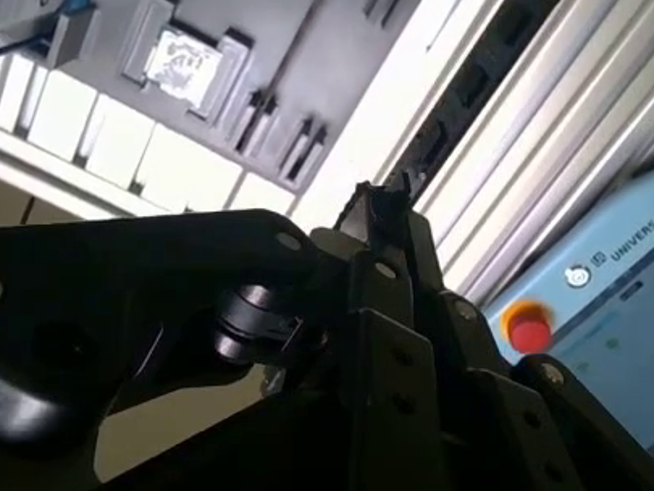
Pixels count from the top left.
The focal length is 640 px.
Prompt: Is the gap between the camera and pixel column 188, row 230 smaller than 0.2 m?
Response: Yep.

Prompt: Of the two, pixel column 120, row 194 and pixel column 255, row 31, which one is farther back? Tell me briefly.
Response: Farther: pixel column 120, row 194

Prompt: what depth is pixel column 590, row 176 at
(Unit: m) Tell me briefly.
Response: 0.418 m from the camera.

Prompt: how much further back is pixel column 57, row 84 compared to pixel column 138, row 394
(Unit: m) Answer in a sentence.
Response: It's 0.318 m deeper.

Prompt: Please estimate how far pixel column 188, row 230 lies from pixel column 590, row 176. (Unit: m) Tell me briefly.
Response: Just about 0.377 m.

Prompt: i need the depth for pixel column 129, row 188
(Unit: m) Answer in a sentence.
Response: I'd estimate 0.446 m.

